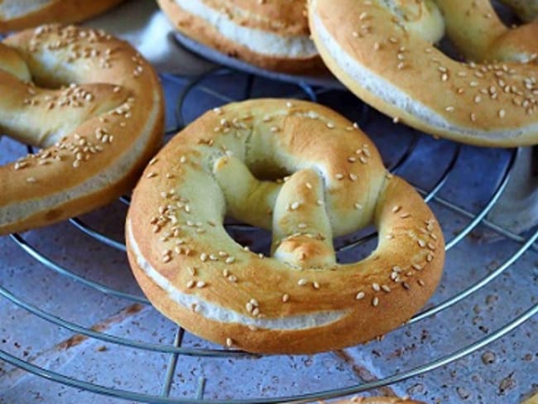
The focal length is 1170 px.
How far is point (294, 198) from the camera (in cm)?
43.2
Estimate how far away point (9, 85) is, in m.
0.484
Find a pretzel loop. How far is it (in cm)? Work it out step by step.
Position in the image: (302, 218)
Opposite edges: (133, 199), (441, 266)
Size in pixels = √((441 − 133)² + (266 − 199)²) = 315 px
Real size ≈ 11.5 cm
Depth = focal length × real size ÷ size in pixels = 1170 × 11.5 ÷ 315 = 42.7 cm
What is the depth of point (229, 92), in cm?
57.9
